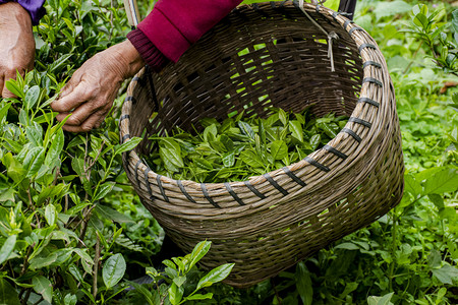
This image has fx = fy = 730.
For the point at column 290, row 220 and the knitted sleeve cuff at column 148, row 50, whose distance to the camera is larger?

knitted sleeve cuff at column 148, row 50

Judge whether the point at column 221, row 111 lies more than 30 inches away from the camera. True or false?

True.

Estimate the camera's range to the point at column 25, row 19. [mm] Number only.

1157

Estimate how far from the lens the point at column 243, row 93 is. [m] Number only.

1.365

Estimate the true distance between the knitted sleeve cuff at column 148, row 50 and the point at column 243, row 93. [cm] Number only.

26.6

